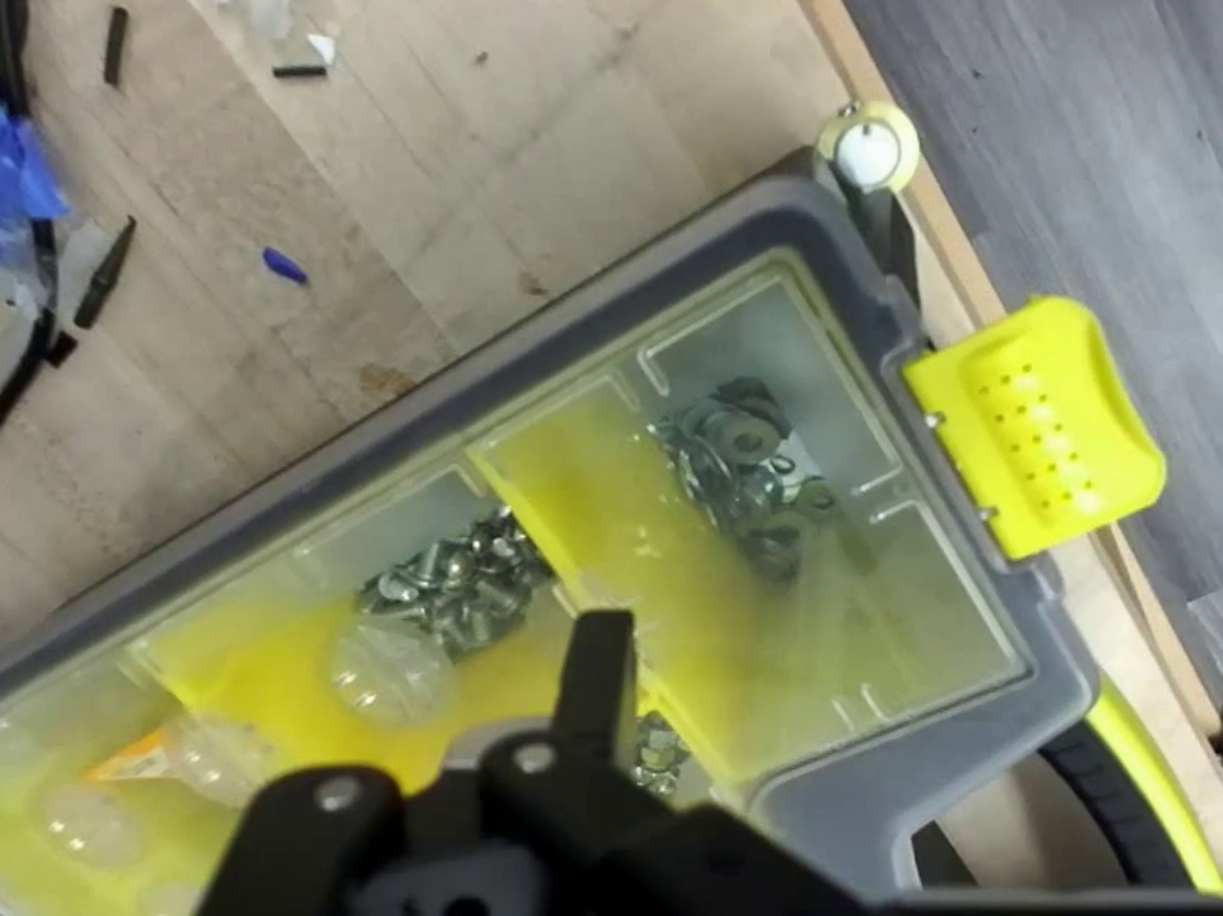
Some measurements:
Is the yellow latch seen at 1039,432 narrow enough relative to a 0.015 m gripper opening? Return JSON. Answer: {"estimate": false}
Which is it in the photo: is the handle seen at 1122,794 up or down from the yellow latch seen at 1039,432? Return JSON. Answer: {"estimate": "down"}
